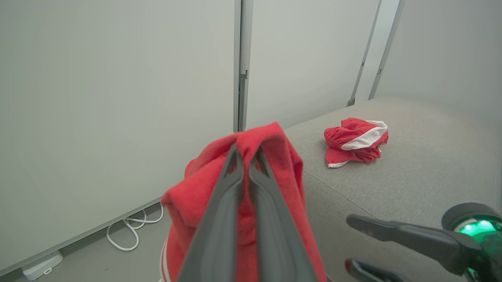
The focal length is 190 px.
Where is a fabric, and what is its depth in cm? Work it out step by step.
Position in the image: (354, 139)
Edge pixels: (328, 145), (387, 135)
Apparent size = sqrt((387 - 328)**2 + (145 - 135)**2) = 60 px
Physical size ~ 13.6 cm
Distance from the camera = focal length * physical size / apparent size = 190 * 13.6 / 60 = 43.1 cm
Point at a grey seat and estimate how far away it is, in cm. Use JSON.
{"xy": [434, 171], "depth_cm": 44.0}
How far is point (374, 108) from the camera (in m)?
0.860
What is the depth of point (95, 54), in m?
0.435
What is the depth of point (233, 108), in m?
0.779
